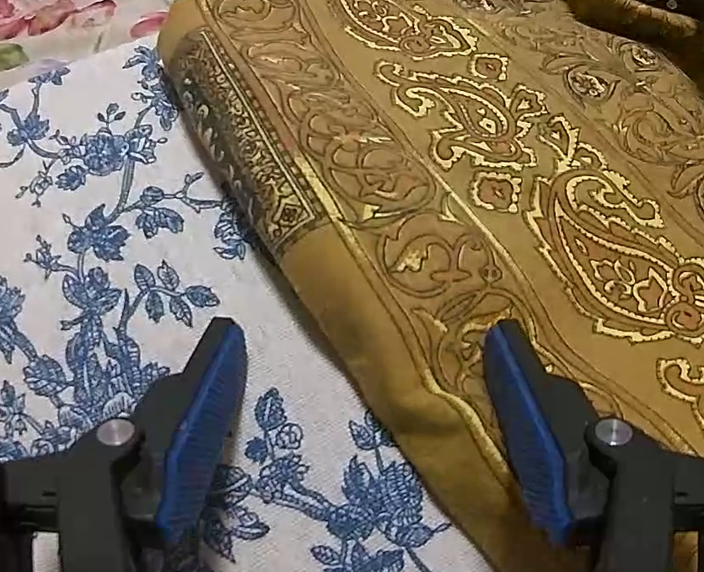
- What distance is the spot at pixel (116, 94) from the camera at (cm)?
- 17.8 cm
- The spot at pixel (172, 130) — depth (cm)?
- 16.9 cm
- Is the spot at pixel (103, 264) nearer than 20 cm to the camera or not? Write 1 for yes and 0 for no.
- 1
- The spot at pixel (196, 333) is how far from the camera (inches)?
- 5.3 in
